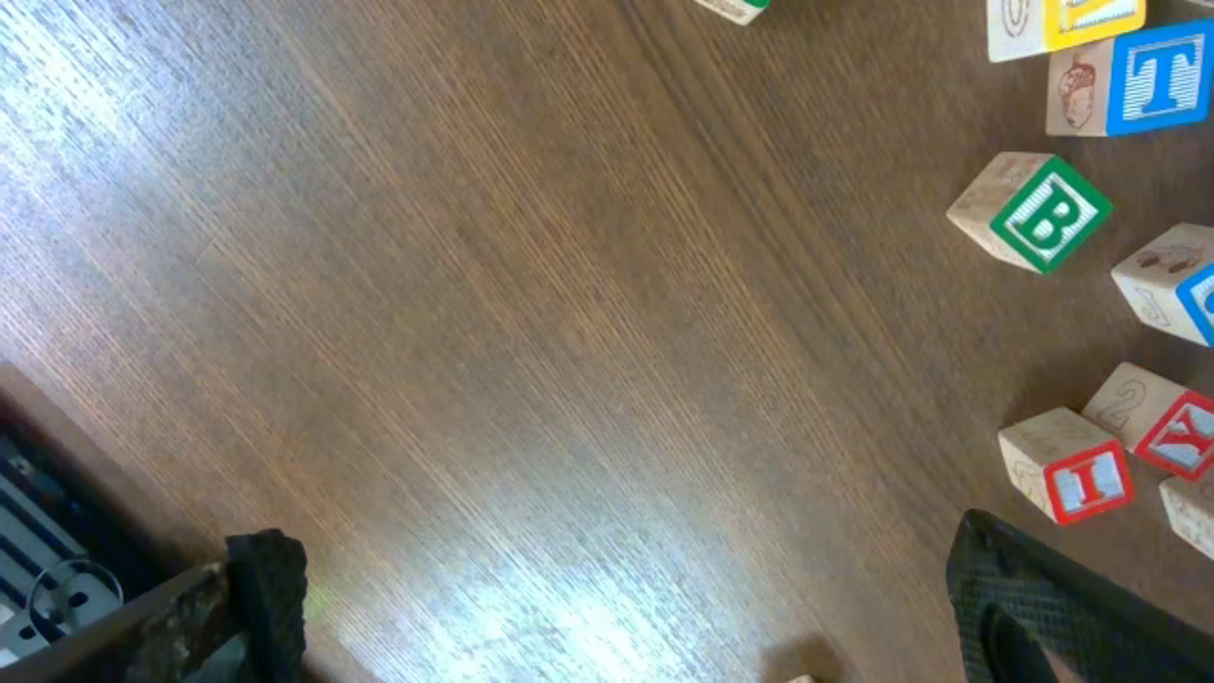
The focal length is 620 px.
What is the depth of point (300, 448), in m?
0.284
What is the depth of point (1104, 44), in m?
0.196
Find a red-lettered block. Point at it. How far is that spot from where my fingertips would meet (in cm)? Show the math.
Where the fingertips would meet: pixel (602, 561), depth ≈ 9.5 cm
Red-lettered block: pixel (1158, 414), depth ≈ 23.4 cm
Forward = object depth − fingertip depth = 23.4 − 9.5 = 13.9 cm
Right of the fingertips ≈ 21.2 cm
Down from the fingertips ≈ -0.6 cm
Total distance = √(forward² + right² + down²) = √(13.9² + 21.2² + (-0.6)²) = 25.4 cm
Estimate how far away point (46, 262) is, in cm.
26.0
